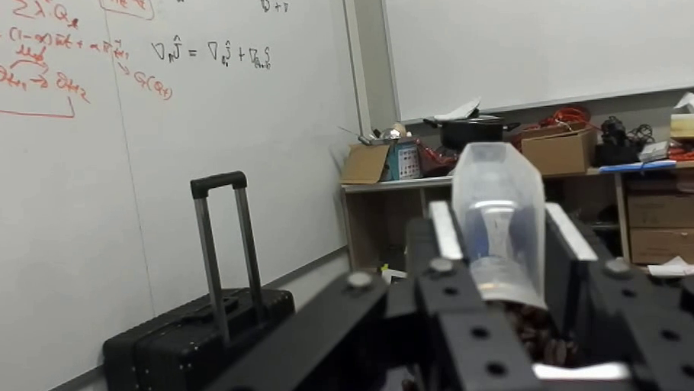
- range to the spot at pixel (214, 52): 7 feet
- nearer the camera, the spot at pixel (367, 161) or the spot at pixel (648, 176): the spot at pixel (648, 176)
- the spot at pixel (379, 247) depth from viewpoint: 9 feet
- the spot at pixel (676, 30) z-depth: 7 feet
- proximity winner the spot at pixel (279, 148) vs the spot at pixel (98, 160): the spot at pixel (98, 160)
